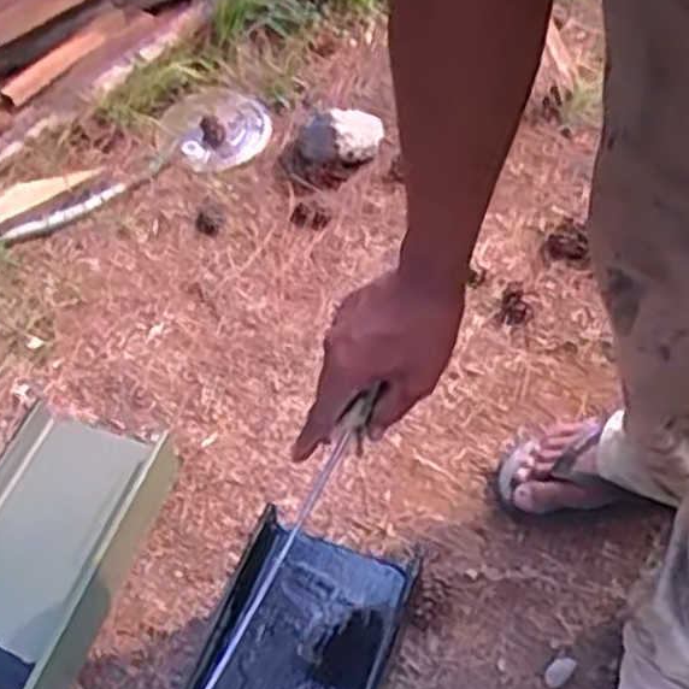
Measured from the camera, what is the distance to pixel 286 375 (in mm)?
1144

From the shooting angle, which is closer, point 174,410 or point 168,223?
point 174,410

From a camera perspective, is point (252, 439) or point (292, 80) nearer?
point (252, 439)

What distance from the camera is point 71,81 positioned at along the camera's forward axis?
4.970 feet

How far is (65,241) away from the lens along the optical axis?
1.30 meters

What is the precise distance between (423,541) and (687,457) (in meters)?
0.27

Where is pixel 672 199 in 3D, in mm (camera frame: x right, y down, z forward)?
(217, -97, 645)

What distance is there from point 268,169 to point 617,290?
78.0 centimetres

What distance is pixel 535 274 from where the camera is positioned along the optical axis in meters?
1.23

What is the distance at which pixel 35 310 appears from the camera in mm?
1208

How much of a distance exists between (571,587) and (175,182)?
0.80m

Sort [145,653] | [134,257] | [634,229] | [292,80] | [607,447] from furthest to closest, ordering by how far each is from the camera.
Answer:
[292,80] > [134,257] > [607,447] > [145,653] > [634,229]

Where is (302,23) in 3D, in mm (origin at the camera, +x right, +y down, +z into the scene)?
(-73, -558, 1627)

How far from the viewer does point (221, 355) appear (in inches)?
46.16

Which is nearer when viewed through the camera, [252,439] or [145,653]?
[145,653]

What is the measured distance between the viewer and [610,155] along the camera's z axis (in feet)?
2.19

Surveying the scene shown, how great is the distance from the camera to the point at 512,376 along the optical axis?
1.14 m

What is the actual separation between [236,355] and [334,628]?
43.9 cm

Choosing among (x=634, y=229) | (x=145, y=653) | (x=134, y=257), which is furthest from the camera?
(x=134, y=257)

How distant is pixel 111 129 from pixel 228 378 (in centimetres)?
54.0

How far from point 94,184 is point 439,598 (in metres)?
0.81

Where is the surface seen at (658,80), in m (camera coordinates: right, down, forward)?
(0.201, -0.171, 0.624)

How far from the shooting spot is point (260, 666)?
79.3cm
